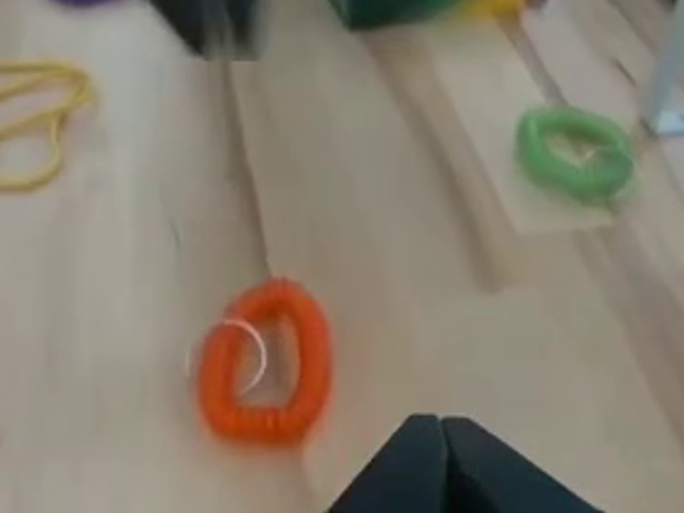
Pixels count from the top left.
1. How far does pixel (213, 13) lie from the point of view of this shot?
Roughly 19.7 cm.
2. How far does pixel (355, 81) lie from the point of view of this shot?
Roughly 36.4 cm.
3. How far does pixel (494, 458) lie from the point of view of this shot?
Roughly 8.8 cm.
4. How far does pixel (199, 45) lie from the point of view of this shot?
Roughly 19.3 cm.
